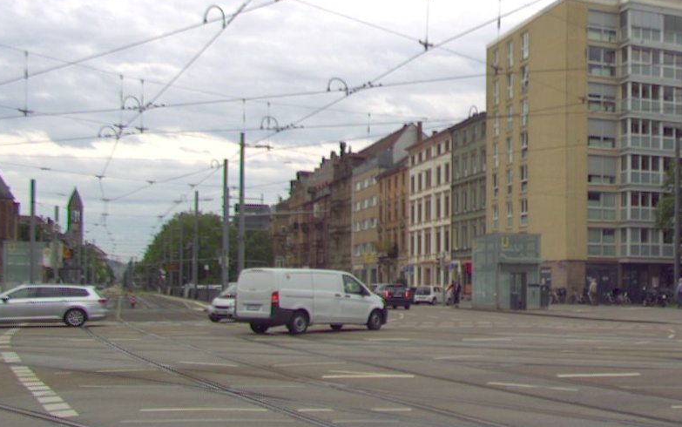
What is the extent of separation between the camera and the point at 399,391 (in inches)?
464

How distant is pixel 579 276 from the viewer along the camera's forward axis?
2482 inches

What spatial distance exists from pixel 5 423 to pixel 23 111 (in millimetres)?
14897

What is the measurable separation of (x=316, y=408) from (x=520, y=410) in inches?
95.6

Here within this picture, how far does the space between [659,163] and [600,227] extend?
6768mm

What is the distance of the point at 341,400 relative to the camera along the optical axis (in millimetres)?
10917

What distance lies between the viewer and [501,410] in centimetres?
986

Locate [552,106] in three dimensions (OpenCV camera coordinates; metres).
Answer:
(16.24, -8.06, 65.71)

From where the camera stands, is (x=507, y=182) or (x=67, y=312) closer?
(x=67, y=312)

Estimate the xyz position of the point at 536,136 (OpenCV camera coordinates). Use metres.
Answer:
(15.63, -6.05, 68.21)

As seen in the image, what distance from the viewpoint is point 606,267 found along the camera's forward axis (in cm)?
6376

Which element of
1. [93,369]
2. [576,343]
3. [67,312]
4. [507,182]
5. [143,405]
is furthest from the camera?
[507,182]

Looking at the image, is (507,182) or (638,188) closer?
(638,188)

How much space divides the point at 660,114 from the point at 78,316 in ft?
157

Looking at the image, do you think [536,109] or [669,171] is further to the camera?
[536,109]

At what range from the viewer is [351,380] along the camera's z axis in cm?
1333

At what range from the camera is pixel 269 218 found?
180ft

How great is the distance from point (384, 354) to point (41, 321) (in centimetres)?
1619

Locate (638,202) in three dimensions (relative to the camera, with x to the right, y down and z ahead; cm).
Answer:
(2247, -92, 6319)

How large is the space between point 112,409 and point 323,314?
1590 centimetres

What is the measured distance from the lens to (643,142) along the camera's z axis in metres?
63.6

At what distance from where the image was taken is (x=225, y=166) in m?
57.4

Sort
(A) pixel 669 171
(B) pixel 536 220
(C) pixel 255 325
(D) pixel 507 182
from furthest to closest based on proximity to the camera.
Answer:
(D) pixel 507 182 → (B) pixel 536 220 → (A) pixel 669 171 → (C) pixel 255 325
